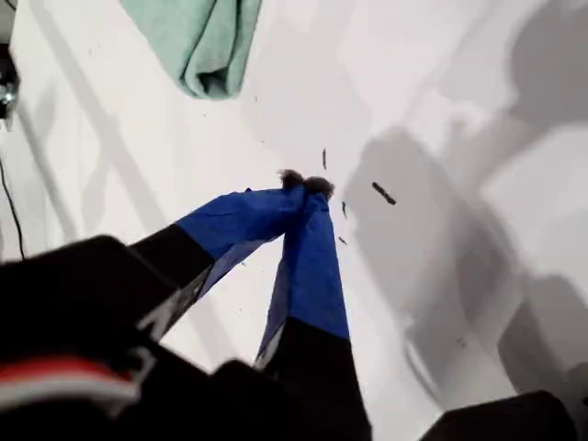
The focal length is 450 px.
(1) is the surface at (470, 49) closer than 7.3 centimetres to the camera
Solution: nope
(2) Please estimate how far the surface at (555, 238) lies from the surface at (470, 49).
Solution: 8.0 centimetres
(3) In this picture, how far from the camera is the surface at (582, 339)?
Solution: 16.2 centimetres
